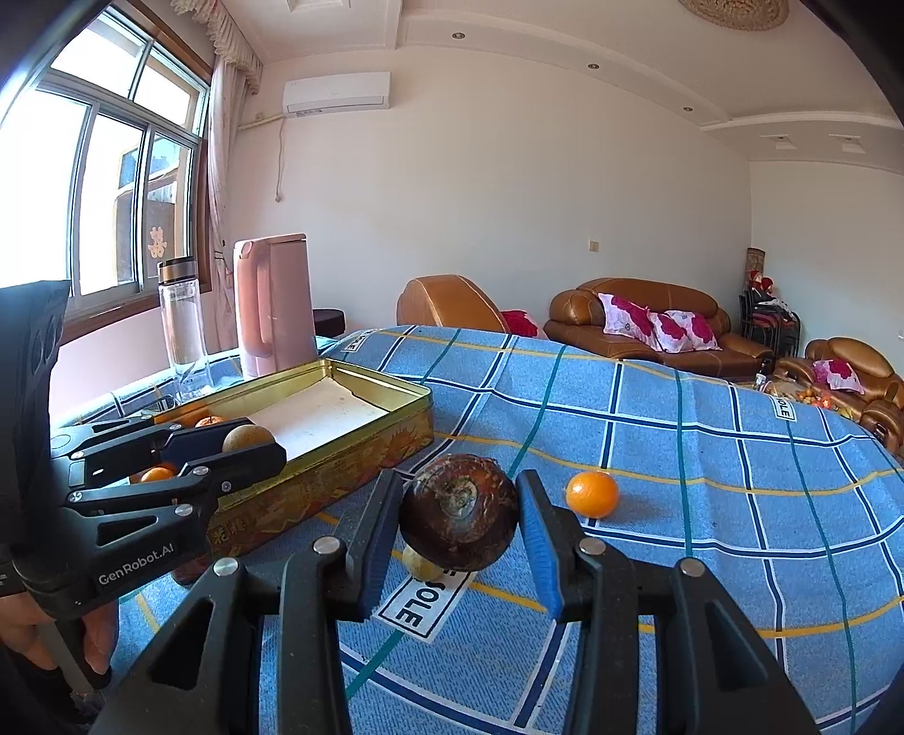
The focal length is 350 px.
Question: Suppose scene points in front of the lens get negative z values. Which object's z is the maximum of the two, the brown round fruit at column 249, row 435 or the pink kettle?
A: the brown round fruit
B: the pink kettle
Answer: A

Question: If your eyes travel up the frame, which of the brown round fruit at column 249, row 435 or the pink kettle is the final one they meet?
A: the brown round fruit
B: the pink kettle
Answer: B

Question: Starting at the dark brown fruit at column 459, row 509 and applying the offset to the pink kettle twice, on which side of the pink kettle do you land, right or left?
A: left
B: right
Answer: A

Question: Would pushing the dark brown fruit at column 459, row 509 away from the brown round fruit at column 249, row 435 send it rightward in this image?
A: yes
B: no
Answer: A

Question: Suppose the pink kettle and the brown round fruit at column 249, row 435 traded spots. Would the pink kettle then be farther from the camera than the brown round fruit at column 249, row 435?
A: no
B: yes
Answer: A

